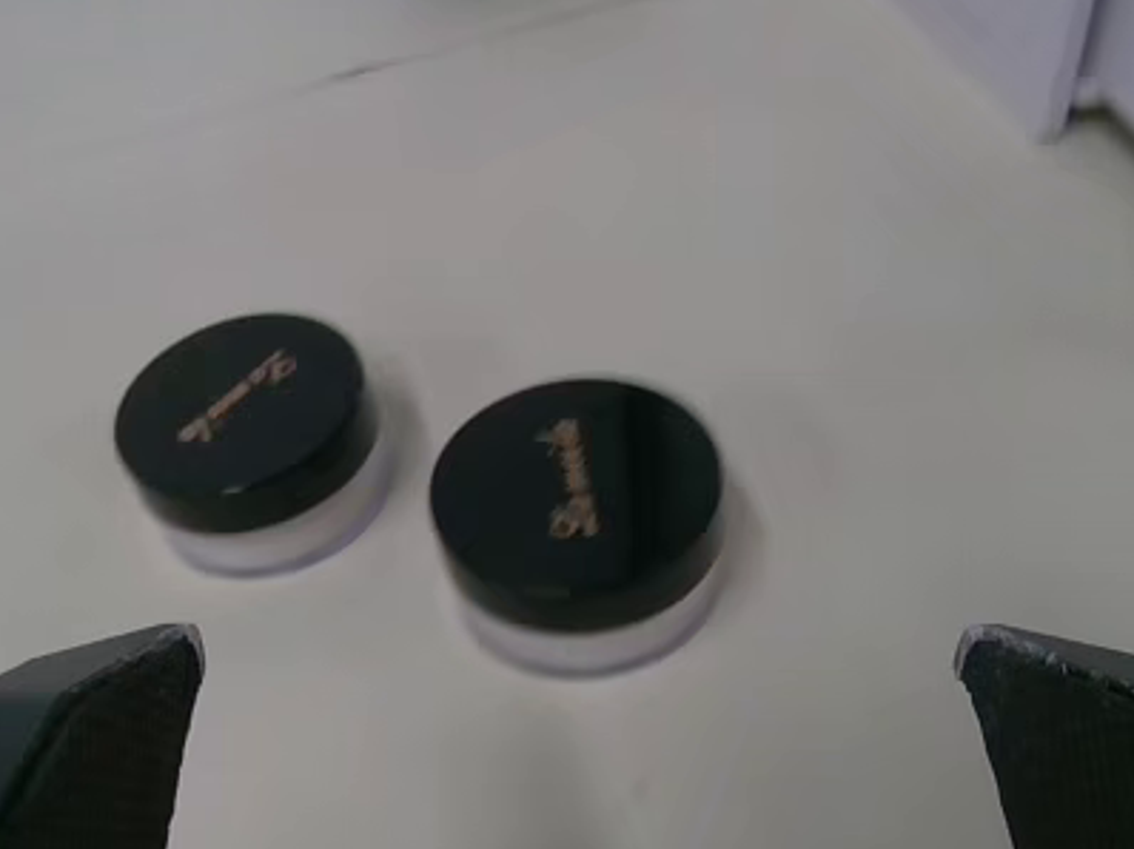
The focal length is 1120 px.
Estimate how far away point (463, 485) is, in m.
0.198
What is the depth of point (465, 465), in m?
0.201
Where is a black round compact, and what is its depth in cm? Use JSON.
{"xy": [576, 494], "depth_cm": 19.3}
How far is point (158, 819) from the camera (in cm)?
8.8
